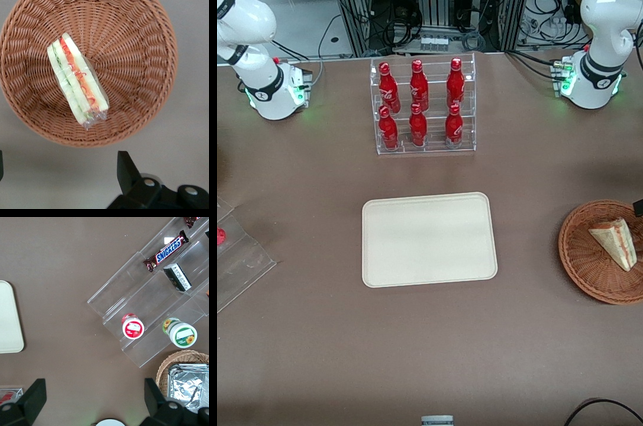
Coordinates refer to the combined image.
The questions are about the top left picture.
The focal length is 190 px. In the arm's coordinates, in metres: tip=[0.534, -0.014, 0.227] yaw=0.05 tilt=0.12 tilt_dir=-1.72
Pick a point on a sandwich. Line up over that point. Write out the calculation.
Sandwich: at (76, 80)
Where the gripper would land: (68, 105)
Offset right in the picture ≈ 0.011 m
Offset up in the picture ≈ 0.033 m
Picture right, in the arm's axes = (cos(yaw), sin(yaw)) = (cos(0.05), sin(0.05)) = (0.999, 0.050)
Picture up, in the arm's axes = (-sin(yaw), cos(yaw)) = (-0.050, 0.999)
Move = offset right × picture right + offset up × picture up = 0.011 × (0.999, 0.050) + 0.033 × (-0.050, 0.999) = (0.009, 0.034) m
Target = tip + move = (0.534, -0.014) + (0.009, 0.034) = (0.543, 0.020) m
Length of the move = √(0.009² + 0.034²) = 0.035 m
Lined up before moving (within 0.02 m)? 0.035 ≥ 0.02, so no
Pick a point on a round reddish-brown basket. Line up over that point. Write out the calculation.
Round reddish-brown basket: at (139, 33)
Where the gripper would land: (68, 105)
Offset right in the picture ≈ 0.120 m
Offset up in the picture ≈ 0.096 m
Picture right, in the arm's axes = (cos(yaw), sin(yaw)) = (cos(0.05), sin(0.05)) = (0.999, 0.050)
Picture up, in the arm's axes = (-sin(yaw), cos(yaw)) = (-0.050, 0.999)
Move = offset right × picture right + offset up × picture up = 0.120 × (0.999, 0.050) + 0.096 × (-0.050, 0.999) = (0.115, 0.102) m
Target = tip + move = (0.534, -0.014) + (0.115, 0.102) = (0.649, 0.088) m
Length of the move = √(0.115² + 0.102²) = 0.154 m
Lined up before moving (within 0.02 m)? 0.154 ≥ 0.02, so no
